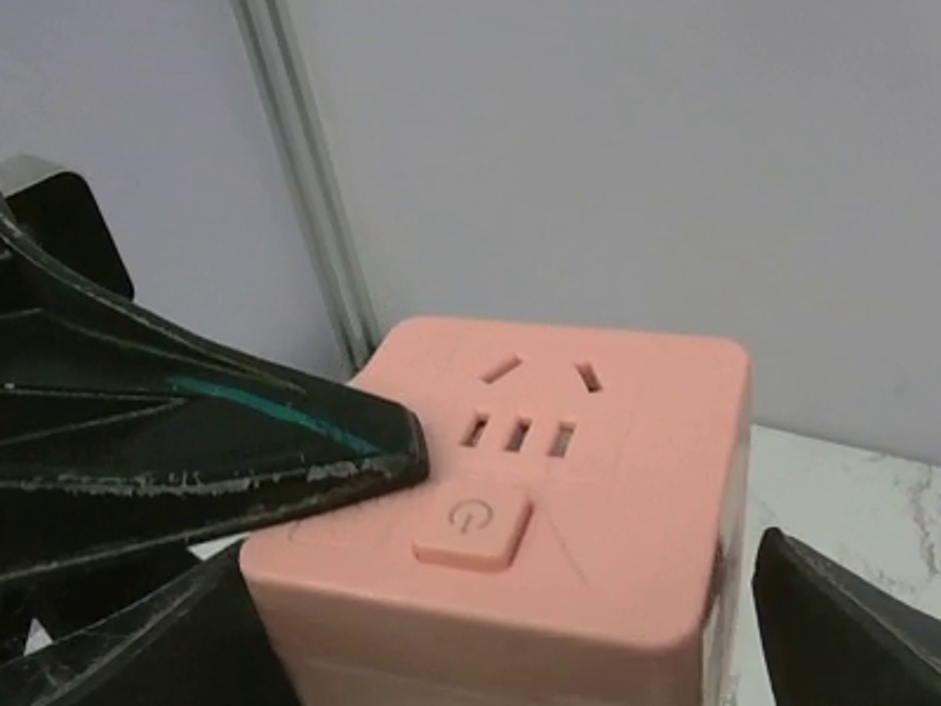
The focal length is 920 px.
How far do the arm's fingertips sit from the pink socket block located at 502,631, in inches? Just the number. 1.7
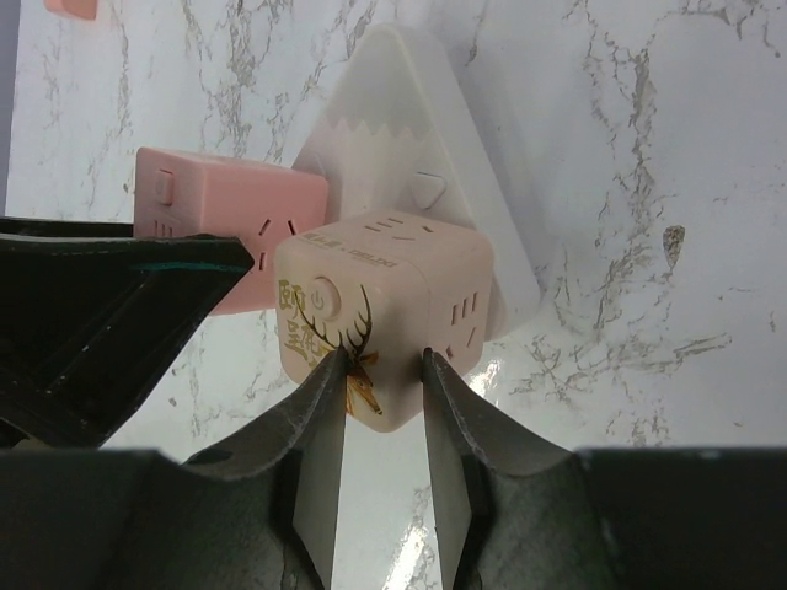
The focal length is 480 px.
How far do the arm's fingertips sit from the pink socket block located at 261,203, in inches? Just the number. 3.3
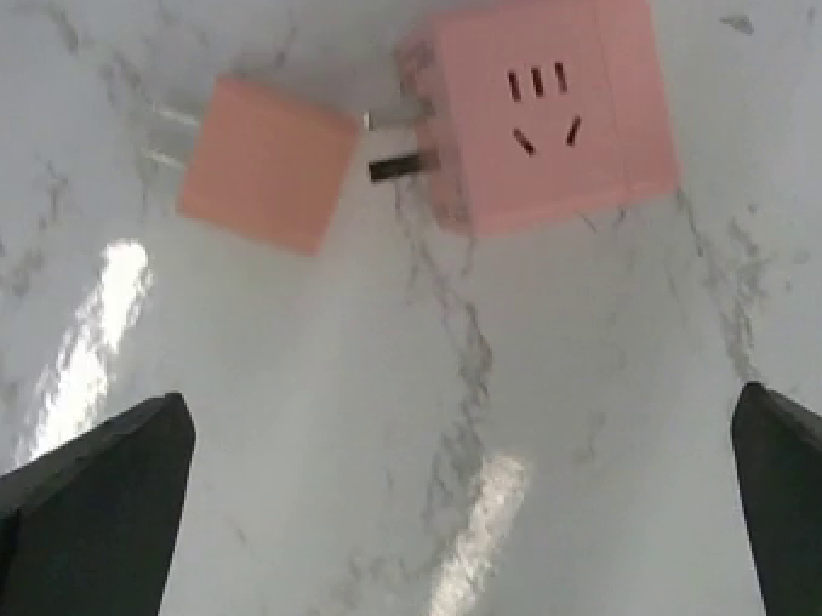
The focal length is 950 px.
How far do the arm's fingertips sit from the pink adapter located at 539,88, in inches? Just the number. 4.8
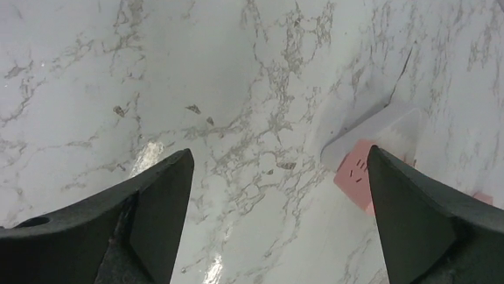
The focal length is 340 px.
How far do the arm's fingertips sit from the pink socket block located at 351,179, in inches? Just the number. 9.1
